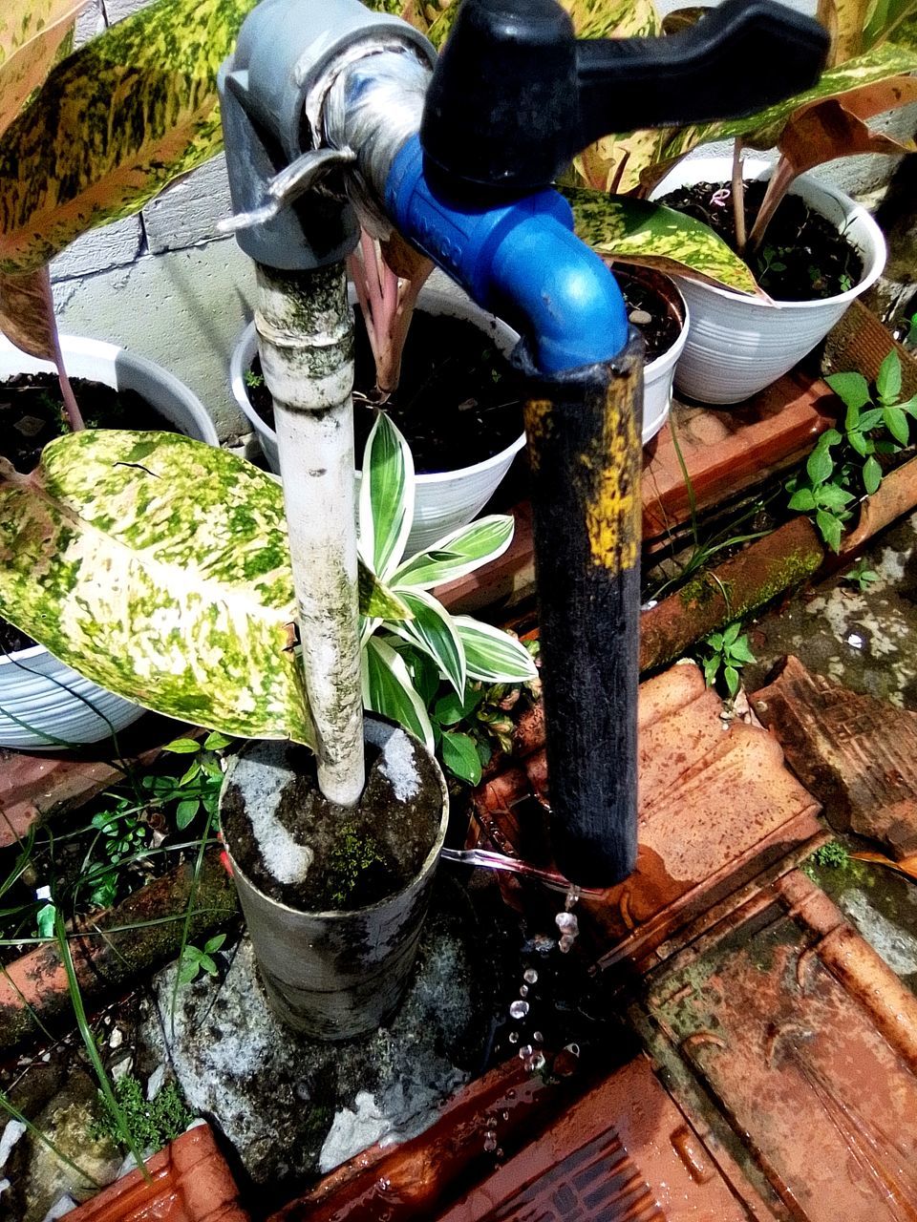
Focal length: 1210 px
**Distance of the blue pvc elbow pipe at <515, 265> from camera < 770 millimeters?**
Yep

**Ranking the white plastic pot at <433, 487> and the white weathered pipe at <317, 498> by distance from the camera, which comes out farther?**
The white plastic pot

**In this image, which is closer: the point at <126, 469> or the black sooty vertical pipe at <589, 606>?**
The black sooty vertical pipe at <589, 606>

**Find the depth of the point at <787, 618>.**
About 119.9 centimeters

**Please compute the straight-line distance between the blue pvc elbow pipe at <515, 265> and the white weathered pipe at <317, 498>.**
About 16.7 centimeters

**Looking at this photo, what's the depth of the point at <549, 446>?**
About 36.9 centimeters

